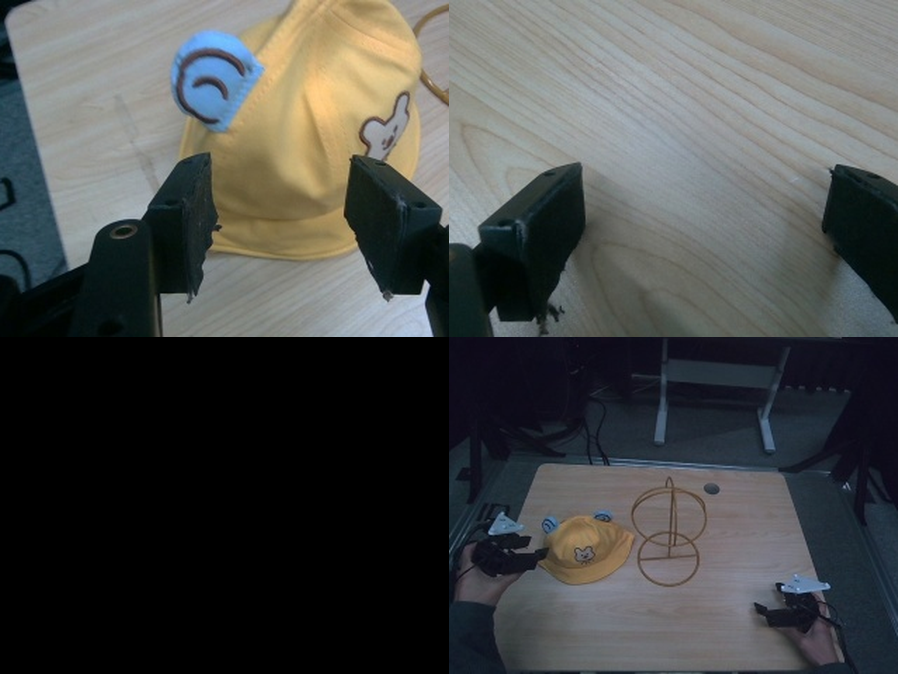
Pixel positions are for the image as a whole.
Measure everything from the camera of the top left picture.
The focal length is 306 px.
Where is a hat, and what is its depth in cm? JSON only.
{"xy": [320, 141], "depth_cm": 16.1}
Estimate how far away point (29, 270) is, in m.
0.841
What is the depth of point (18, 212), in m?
0.916
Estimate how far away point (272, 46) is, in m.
0.145
